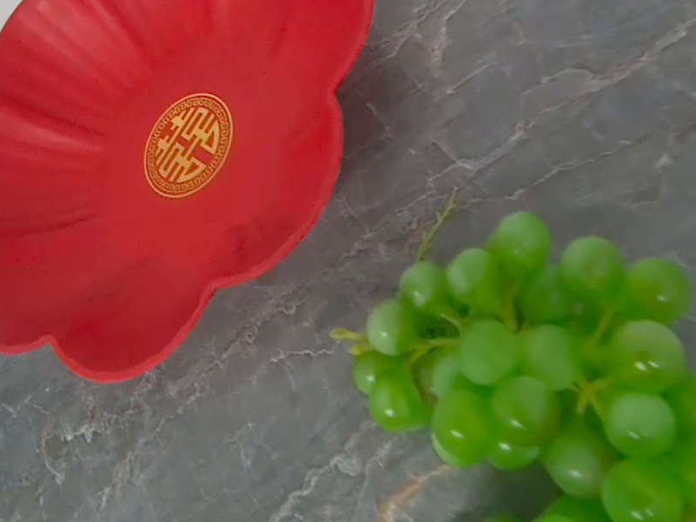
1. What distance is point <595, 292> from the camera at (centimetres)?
around 18.2 cm
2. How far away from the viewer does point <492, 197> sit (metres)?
around 0.247 m
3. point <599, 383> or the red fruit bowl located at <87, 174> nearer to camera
point <599, 383>
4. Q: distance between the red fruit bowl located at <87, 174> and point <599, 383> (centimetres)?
around 29.4 cm
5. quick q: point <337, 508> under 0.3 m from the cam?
yes
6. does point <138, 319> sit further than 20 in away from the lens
no
